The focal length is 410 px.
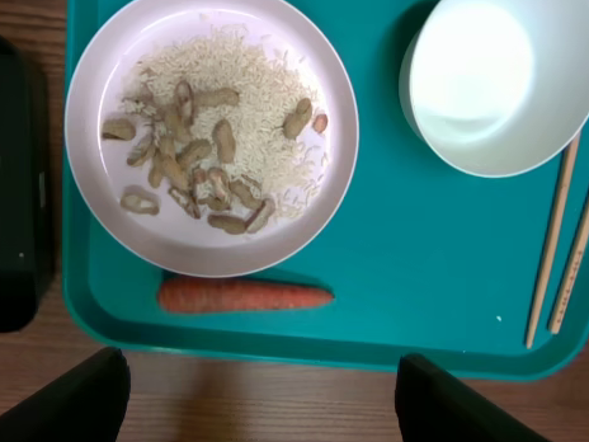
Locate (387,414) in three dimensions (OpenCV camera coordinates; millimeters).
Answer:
(81, 171, 368)

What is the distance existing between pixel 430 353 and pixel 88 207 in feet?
0.965

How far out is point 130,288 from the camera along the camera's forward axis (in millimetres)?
301

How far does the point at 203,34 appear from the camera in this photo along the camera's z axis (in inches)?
10.04

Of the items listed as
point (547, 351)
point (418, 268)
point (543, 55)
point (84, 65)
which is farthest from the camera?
point (547, 351)

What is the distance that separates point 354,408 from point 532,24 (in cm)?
31.5

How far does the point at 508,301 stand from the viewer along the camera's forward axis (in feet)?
1.150

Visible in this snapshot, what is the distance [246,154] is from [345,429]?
25.9 centimetres

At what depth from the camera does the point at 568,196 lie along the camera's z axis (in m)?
0.332

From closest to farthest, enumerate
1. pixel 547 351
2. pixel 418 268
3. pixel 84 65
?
pixel 84 65 → pixel 418 268 → pixel 547 351

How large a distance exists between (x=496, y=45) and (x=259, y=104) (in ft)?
0.535

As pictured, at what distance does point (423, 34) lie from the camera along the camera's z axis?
0.830 feet

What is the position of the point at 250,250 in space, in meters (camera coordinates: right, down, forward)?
(-0.032, 0.021, 0.296)

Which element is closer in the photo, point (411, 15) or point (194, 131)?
point (194, 131)

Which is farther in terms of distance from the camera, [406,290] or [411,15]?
[406,290]

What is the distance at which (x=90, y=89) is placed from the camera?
0.808ft

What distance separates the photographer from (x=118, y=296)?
0.302m

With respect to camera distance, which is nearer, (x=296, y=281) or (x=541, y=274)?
(x=296, y=281)

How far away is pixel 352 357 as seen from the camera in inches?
13.23

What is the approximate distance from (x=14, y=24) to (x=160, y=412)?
11.95 inches

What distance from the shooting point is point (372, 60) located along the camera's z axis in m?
0.283

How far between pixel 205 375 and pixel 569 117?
0.319m

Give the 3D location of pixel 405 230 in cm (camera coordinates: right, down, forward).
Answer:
(8.4, 0.7, 32.1)
